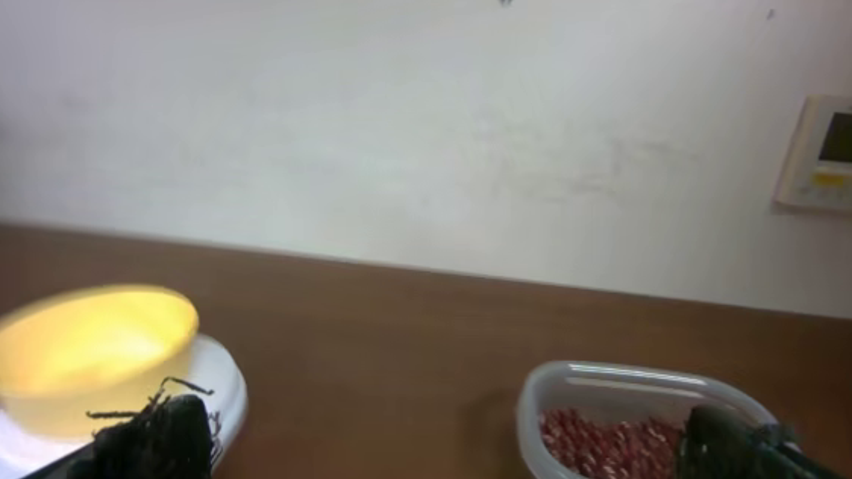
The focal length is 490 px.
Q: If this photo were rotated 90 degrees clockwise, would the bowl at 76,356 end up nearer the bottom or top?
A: top
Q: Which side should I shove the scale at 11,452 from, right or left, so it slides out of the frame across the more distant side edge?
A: left
